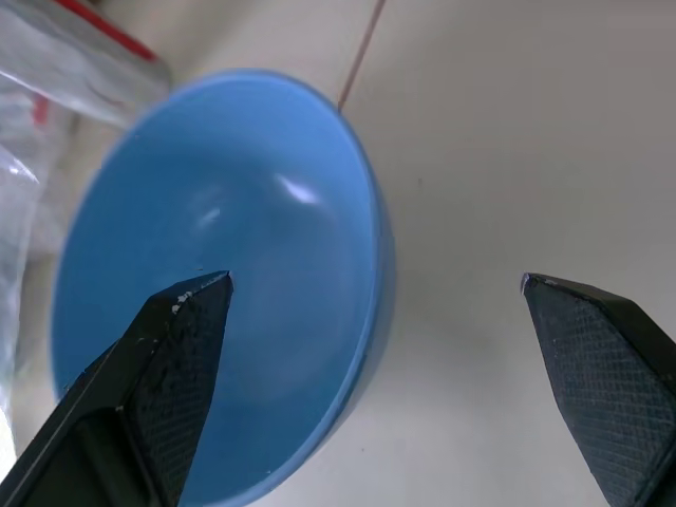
So how far away from us is the spot at <605, 375> in this picture? [millimetres] Tell me briefly.
Answer:
Looks like 70 millimetres.
Determine the distance from the spot at <145, 324> to the spot at <246, 90>. [millimetres] Tell me briefly.
Answer:
Looks like 79 millimetres.
camera to the spot at <21, 144> distance pls
[millimetres] Answer in a sentence.
Answer:
I'd estimate 202 millimetres.
How much distance separates the camera from the spot at <99, 49>? [millimetres] Tell me briefly.
Answer:
182 millimetres, roughly.
how far is it the spot at <99, 49> to the spot at <605, 375>
[millimetres] Tell me briefly.
Answer:
Just about 218 millimetres.
